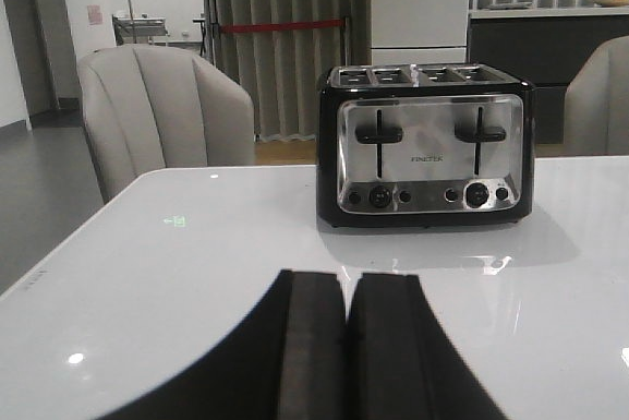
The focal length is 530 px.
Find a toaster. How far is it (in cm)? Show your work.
Location: (425, 145)
Edges: (317, 145), (532, 145)
Span in the image = 532 - 317 = 215 px
True span ≈ 25.0 cm
Depth = focal length · true span / span in the image = 530 · 25.0 / 215 = 61.6 cm
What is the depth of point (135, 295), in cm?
52.5
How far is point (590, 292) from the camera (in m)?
0.510
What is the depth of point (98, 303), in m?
0.511
